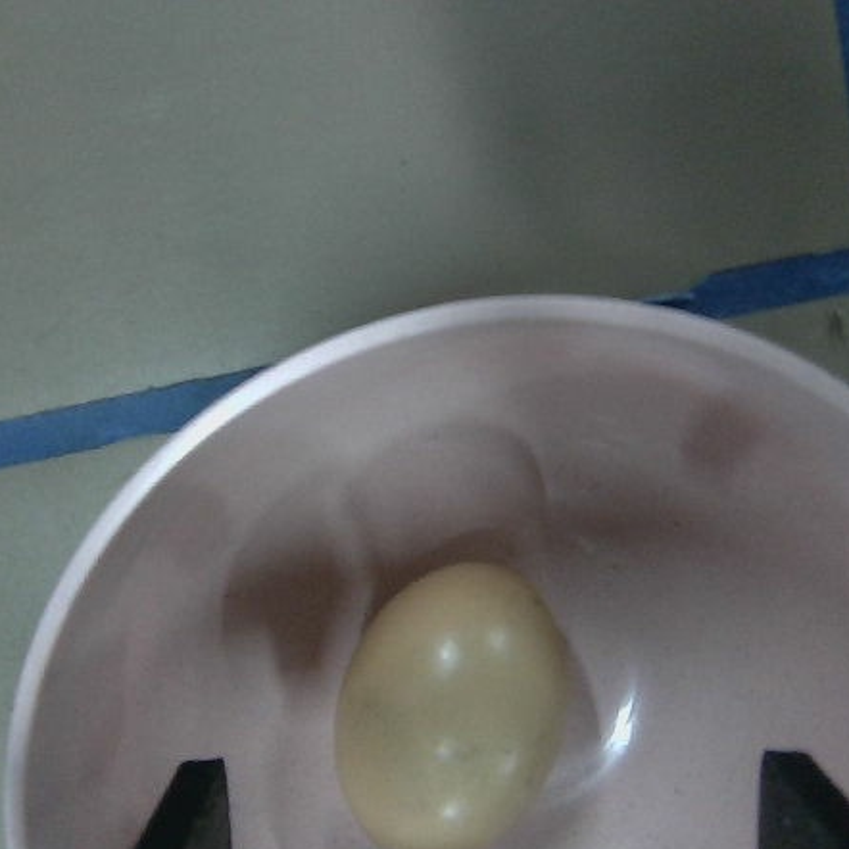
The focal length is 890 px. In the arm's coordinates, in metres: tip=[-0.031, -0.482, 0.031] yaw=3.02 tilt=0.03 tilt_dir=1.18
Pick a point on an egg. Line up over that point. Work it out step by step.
Egg: pixel (454, 690)
Spot straight below the gripper: (485, 773)
Error right in the image: about -0.006 m
Error up in the image: about 0.015 m
Image right, in the arm's axes = (cos(yaw), sin(yaw)) = (cos(3.02), sin(3.02)) = (-0.993, 0.121)
Image up, in the arm's axes = (-sin(yaw), cos(yaw)) = (-0.121, -0.993)
Move = error right * image right + error up * image up = -0.006 * (-0.993, 0.121) + 0.015 * (-0.121, -0.993) = (0.004, -0.016) m
Target = tip + move = (-0.031, -0.482) + (0.004, -0.016) = (-0.027, -0.498) m
Distance to move = sqrt(0.004^2 + (-0.016)^2) = 0.016 m
Lined up to begin with (within 0.02 m)? 0.016 < 0.02, so yes
